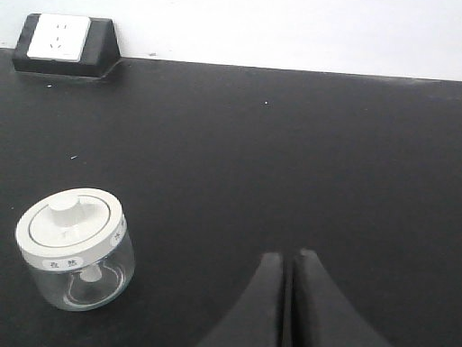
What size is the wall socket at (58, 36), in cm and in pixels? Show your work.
Physical span: about 8.6 cm
Opposite edges: (34, 35), (85, 39)
Span in the image = sqrt((85 - 34)^2 + (39 - 35)^2) = 51 px
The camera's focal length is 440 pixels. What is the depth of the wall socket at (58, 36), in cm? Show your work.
Distance = focal length * physical span / span in the image = 440 * 8.6 / 51 = 74.2 cm
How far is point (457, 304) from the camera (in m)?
0.407
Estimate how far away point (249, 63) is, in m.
0.802
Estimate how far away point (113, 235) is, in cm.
35.5
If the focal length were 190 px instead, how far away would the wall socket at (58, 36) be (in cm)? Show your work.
Distance = focal length * physical span / span in the image = 190 * 8.6 / 51 = 32.0 cm
